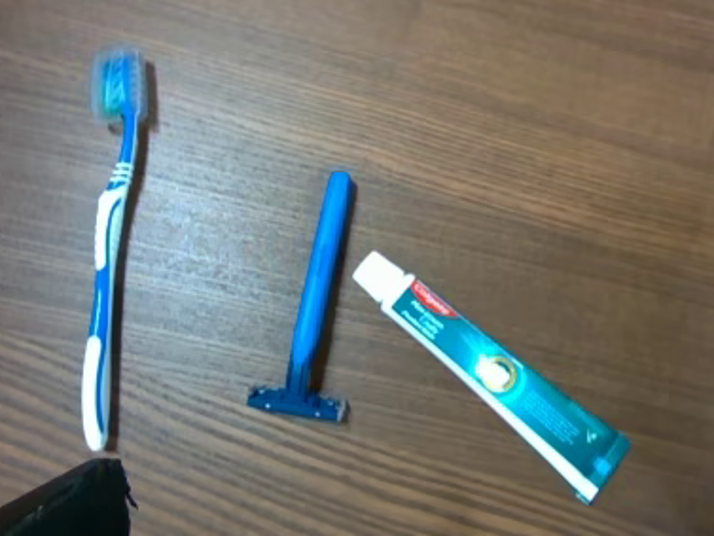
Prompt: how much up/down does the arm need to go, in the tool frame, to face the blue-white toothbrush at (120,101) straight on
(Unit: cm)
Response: 1.7 up

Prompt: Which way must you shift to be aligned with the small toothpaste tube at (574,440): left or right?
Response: right

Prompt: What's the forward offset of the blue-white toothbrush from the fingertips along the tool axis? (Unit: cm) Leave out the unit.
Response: 22.6

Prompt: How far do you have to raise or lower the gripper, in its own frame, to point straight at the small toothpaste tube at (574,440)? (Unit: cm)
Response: 11.2 down

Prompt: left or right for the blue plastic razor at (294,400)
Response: left

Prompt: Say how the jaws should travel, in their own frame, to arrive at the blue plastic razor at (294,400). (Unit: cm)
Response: 5.7 left, 9.6 down and 14.5 forward

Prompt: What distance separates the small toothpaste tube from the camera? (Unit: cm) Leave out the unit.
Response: 26.9

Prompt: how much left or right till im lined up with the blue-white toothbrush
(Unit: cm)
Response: 14.6 left

